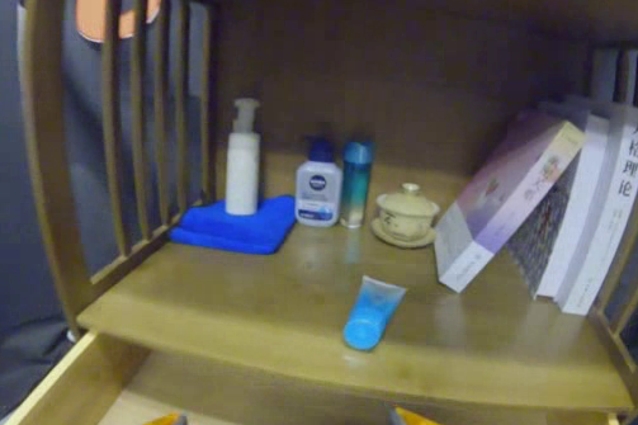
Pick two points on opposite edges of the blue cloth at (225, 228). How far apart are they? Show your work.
Actual size ≈ 16.1 cm
Edges: (170, 233), (294, 223)
Size in pixels = sqrt((294 - 170)^2 + (233 - 223)^2) = 124 px
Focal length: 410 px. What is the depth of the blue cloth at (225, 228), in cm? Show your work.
Distance = focal length * actual size / size in pixels = 410 * 16.1 / 124 = 53.2 cm
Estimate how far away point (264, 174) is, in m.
0.592
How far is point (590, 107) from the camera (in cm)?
31.6
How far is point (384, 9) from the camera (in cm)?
41.8
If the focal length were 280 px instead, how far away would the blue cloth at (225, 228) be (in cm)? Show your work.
Distance = focal length * actual size / size in pixels = 280 * 16.1 / 124 = 36.4 cm
